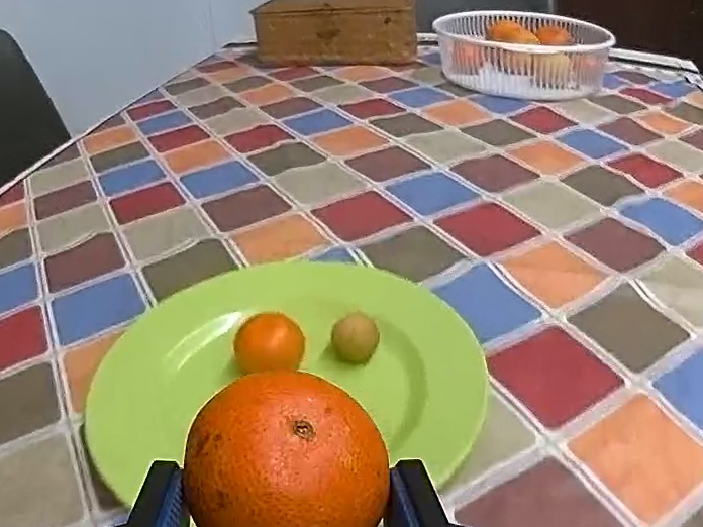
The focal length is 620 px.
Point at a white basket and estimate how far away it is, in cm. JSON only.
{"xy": [520, 71], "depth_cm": 72.4}
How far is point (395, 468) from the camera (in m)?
0.114
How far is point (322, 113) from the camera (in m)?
0.731
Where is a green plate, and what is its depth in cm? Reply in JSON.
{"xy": [425, 381], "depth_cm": 32.8}
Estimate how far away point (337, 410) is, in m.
0.113
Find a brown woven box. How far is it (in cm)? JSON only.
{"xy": [364, 25], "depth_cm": 86.8}
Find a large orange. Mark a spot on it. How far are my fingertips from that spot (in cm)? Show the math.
Where the fingertips would meet: pixel (292, 480), depth ≈ 12.9 cm
Large orange: pixel (285, 467), depth ≈ 10.4 cm
Forward = object depth - fingertip depth = 10.4 - 12.9 = -2.5 cm
Right of the fingertips ≈ -0.1 cm
Down from the fingertips ≈ -0.9 cm
Total distance = sqrt(forward^2 + right^2 + down^2) = sqrt((-2.5)^2 + (-0.1)^2 + (-0.9)^2) = 2.7 cm
